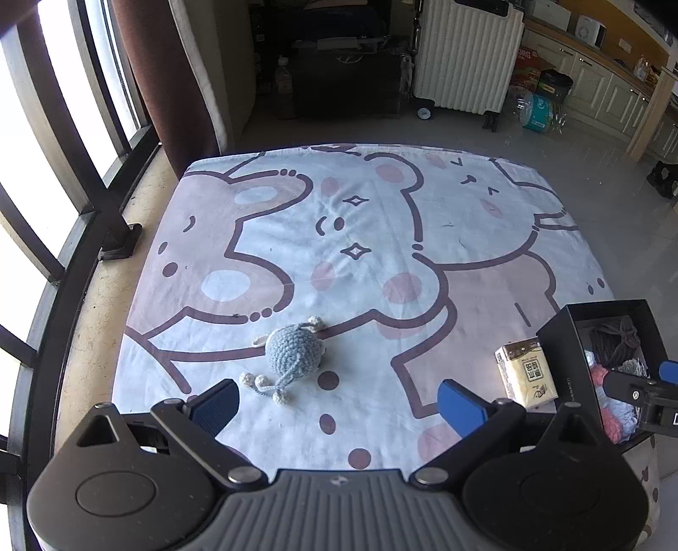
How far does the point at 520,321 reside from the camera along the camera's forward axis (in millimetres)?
350

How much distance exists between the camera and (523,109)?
3.206ft

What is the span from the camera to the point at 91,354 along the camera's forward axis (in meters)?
0.381

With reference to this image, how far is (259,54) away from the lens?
91.0cm

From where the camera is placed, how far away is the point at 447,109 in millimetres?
1011

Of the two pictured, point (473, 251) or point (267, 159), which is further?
point (267, 159)

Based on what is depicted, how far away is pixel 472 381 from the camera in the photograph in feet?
1.027

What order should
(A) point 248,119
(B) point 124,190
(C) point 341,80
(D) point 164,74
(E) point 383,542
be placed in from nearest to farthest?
(E) point 383,542
(D) point 164,74
(B) point 124,190
(C) point 341,80
(A) point 248,119

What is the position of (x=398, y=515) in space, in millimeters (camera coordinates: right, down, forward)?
(11, 38, 49)

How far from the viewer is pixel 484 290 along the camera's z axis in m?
0.372

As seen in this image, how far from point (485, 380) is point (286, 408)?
0.701 ft

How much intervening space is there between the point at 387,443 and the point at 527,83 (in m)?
1.623

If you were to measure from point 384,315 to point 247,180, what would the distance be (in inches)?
12.87

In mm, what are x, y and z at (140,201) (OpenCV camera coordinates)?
(-432, -238, 566)

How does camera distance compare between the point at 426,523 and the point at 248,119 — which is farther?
the point at 248,119

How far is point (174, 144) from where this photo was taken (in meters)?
0.480

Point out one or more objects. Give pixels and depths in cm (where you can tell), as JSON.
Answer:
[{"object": "black box", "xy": [563, 339], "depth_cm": 28.6}, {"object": "yellow tissue pack", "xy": [526, 373], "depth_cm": 28.9}, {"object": "blue-grey crocheted toy", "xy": [293, 352], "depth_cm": 27.6}, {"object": "window railing", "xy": [104, 220]}, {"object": "sheet", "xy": [360, 237], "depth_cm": 41.1}, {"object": "white ribbed suitcase", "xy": [466, 55], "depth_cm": 74.1}]

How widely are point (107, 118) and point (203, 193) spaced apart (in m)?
0.275
